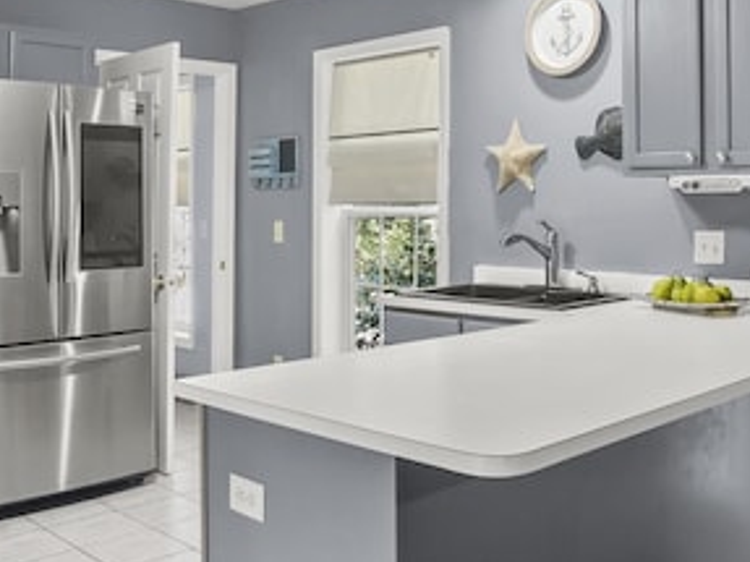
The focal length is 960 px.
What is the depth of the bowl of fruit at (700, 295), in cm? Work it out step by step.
Opposite edges: (648, 295), (741, 302)
Physical size ≈ 30.8 cm
Apparent size = √((741 - 648)² + (302 - 295)²) = 93 px
Depth = focal length × physical size / apparent size = 960 × 30.8 / 93 = 317.9 cm
